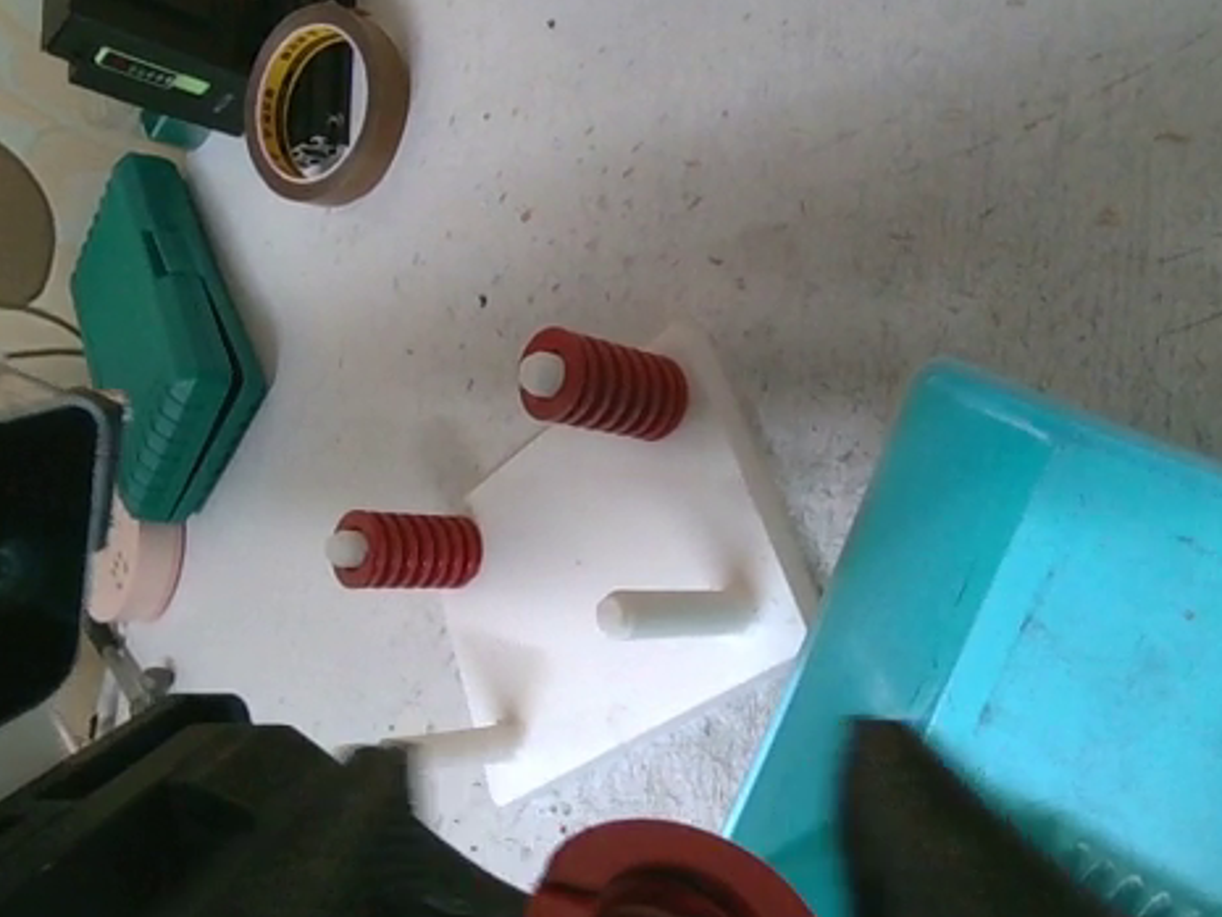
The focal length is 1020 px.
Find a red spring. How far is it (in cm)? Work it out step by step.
Position in the image: (616, 390)
Edges: (593, 428), (614, 344)
Size in pixels = √((614 - 593)² + (428 - 344)²) = 87 px
Actual size ≈ 2.7 cm
Distance = focal length · actual size / size in pixels = 1020 · 2.7 / 87 = 31.7 cm
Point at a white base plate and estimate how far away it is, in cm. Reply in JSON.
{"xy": [587, 516], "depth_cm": 37.0}
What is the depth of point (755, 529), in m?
0.319
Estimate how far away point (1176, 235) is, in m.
0.256
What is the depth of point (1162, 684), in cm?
24.4
